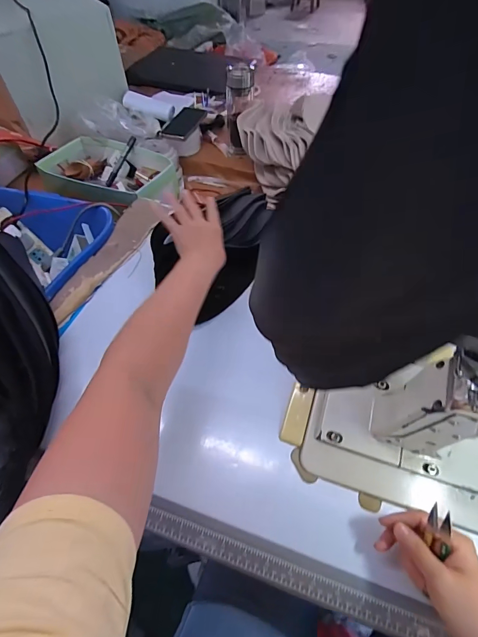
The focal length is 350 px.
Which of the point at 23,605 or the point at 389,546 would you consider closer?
the point at 23,605

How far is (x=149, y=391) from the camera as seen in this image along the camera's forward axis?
1.048 ft

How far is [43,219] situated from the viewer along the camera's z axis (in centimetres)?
80.0

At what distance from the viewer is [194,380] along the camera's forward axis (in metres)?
0.525

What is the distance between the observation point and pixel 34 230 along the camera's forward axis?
0.800 metres

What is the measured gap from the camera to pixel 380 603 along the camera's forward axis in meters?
0.358

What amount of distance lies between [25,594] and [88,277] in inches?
19.55

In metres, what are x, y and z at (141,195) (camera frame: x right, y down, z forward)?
(-0.208, -0.263, 0.756)

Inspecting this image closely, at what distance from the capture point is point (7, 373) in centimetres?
42.9

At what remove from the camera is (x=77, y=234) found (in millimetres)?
710

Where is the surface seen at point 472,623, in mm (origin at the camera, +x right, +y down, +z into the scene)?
(198, 258, 301)

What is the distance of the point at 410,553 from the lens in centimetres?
33.8

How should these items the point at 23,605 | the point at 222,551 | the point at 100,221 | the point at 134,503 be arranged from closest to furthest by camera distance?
the point at 23,605 → the point at 134,503 → the point at 222,551 → the point at 100,221

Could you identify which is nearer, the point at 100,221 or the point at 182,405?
the point at 182,405

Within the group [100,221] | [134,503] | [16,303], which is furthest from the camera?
[100,221]

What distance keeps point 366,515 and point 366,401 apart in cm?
12.7

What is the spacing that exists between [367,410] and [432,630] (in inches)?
8.48

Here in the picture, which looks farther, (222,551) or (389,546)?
(222,551)

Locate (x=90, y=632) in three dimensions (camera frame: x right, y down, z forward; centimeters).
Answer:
(-7.1, 15.0, 17.0)

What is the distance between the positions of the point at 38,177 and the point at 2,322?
0.564 metres

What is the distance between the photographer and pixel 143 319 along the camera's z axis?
0.371 m

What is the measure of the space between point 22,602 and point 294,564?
11.41 inches

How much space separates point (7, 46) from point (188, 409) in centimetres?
90.1
